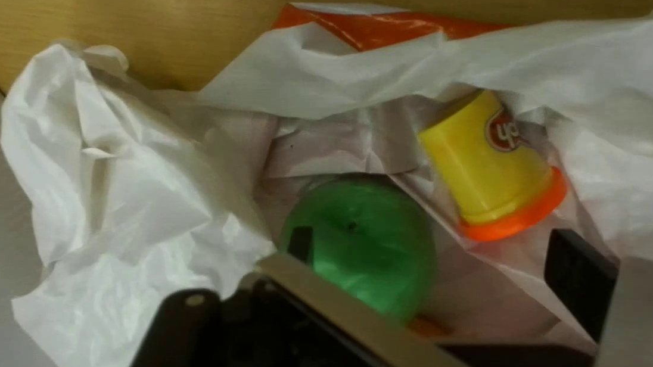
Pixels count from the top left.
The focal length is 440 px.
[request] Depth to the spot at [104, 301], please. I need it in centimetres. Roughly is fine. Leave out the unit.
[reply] 20
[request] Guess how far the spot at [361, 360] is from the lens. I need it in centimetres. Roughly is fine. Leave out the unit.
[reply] 8
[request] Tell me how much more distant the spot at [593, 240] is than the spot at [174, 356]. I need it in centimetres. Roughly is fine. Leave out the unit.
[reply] 12
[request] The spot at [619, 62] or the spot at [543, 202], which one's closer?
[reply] spot at [619, 62]
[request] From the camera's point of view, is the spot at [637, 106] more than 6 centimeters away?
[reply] Yes.
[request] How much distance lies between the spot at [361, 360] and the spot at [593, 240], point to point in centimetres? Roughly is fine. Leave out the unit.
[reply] 18
